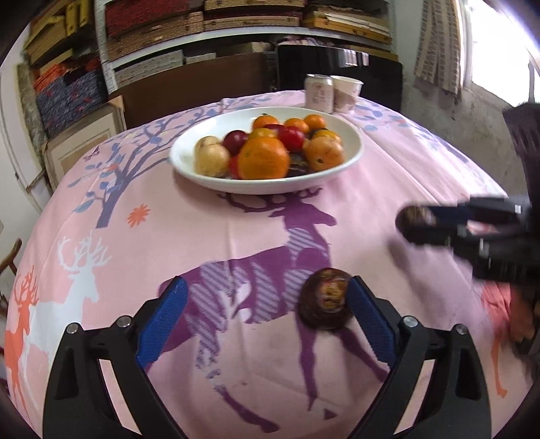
From where the camera is, is the pink tablecloth seen at <388, 189> the more distant one compared to point <266, 235>?
Yes.
I need the actual distance from the pink tablecloth seen at <388, 189> to point <346, 231>, not the on-screen one. Use centimetres. Round it.
10 centimetres.
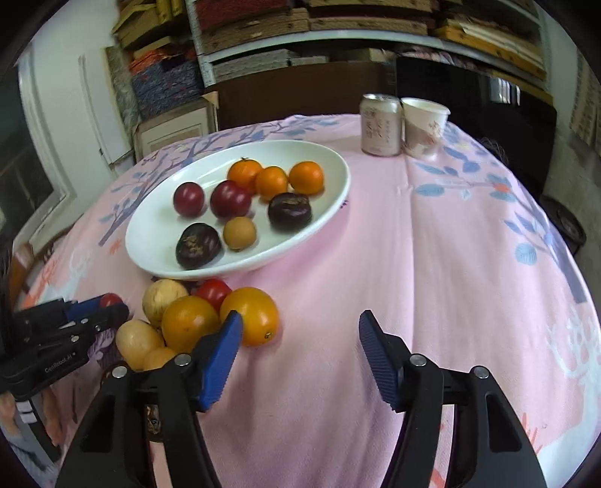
From where the camera is, is point <369, 146> the more distant one compared to the orange fruit seen at <252, 315>?
Yes.
I need the actual distance from the orange fruit seen at <252, 315> to the can seen at <380, 125>, not the on-screen one. Use centimetres. Round it.
30 centimetres.
